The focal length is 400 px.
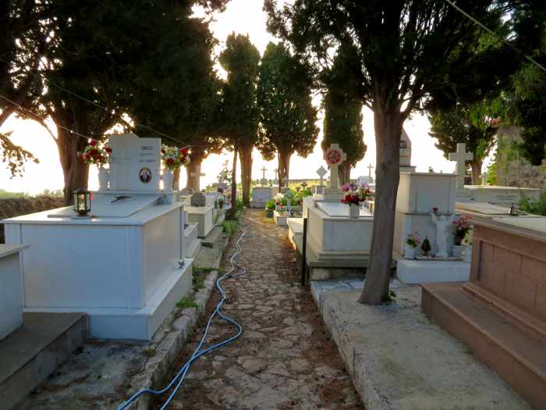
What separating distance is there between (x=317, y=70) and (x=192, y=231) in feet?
16.8

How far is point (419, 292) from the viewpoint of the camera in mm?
5855

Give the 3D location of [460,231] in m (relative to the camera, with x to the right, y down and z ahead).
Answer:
(3.30, 0.47, 7.04)

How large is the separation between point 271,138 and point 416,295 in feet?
69.6

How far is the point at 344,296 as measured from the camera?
5609mm

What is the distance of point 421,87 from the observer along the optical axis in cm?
486

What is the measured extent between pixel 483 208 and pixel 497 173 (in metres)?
11.2

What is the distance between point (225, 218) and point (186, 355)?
1241 cm

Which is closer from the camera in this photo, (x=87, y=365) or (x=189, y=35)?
(x=87, y=365)

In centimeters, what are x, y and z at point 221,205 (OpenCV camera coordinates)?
(-219, 3, 1719)

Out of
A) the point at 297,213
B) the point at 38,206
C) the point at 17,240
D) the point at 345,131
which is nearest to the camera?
the point at 17,240

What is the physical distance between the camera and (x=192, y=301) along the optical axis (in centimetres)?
575

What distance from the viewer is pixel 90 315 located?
13.3 ft

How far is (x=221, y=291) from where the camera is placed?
22.6ft

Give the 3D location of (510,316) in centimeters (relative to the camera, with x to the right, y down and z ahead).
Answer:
(216, 101, 364)

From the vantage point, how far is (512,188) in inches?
530

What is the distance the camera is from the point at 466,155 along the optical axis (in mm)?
10375

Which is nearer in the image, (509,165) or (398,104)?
(398,104)

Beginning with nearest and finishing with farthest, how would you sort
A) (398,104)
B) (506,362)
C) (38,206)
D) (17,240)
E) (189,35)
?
1. (506,362)
2. (17,240)
3. (398,104)
4. (189,35)
5. (38,206)

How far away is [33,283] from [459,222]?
6532 mm

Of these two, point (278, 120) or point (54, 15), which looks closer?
point (54, 15)

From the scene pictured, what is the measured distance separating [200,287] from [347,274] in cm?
256

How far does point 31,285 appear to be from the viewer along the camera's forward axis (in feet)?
13.6
